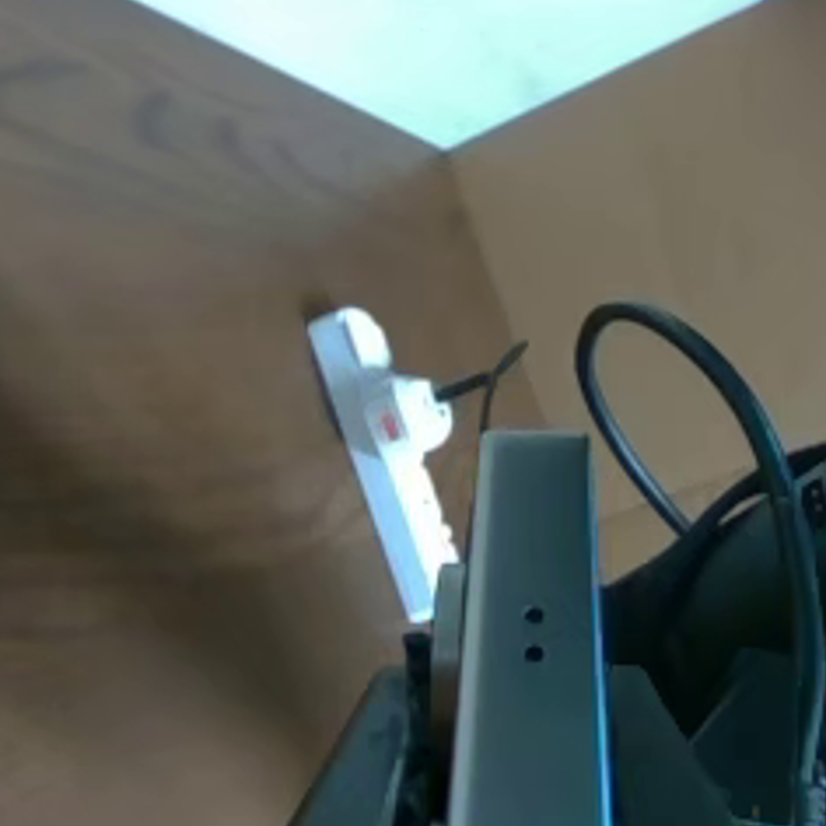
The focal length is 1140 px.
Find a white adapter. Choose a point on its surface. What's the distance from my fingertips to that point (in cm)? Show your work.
Where the fingertips would meet: pixel (532, 730), depth: about 9.5 cm
White adapter: pixel (390, 418), depth: about 71.6 cm
Forward = object depth - fingertip depth = 71.6 - 9.5 = 62.1 cm
Right of the fingertips: about -9.6 cm
Down from the fingertips: about 2.3 cm
Total distance = sqrt(forward^2 + right^2 + down^2) = sqrt(62.1^2 + (-9.6)^2 + 2.3^2) = 62.9 cm
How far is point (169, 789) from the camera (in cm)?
47.1
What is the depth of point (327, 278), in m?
0.817
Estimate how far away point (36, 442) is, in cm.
47.7
